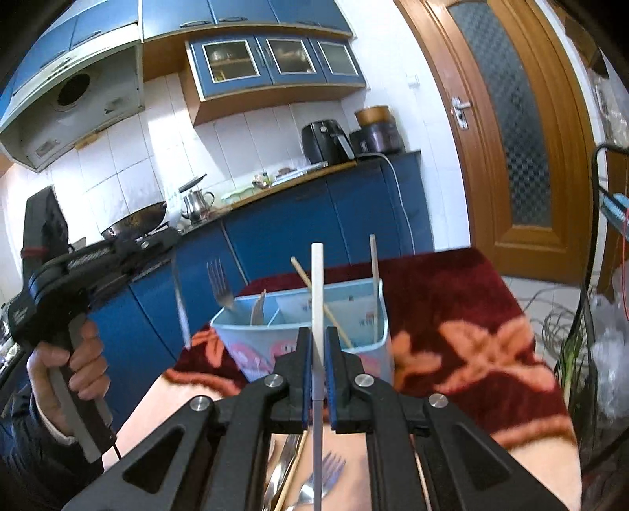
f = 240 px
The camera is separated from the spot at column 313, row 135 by 114 cm.
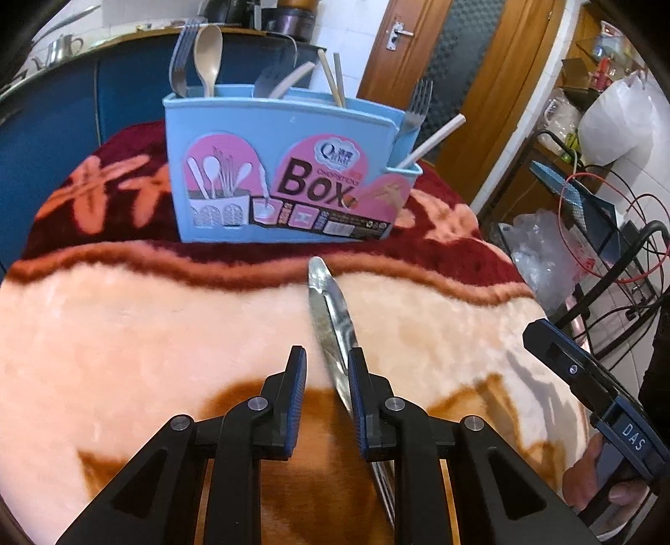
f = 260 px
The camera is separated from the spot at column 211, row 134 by 12 cm.
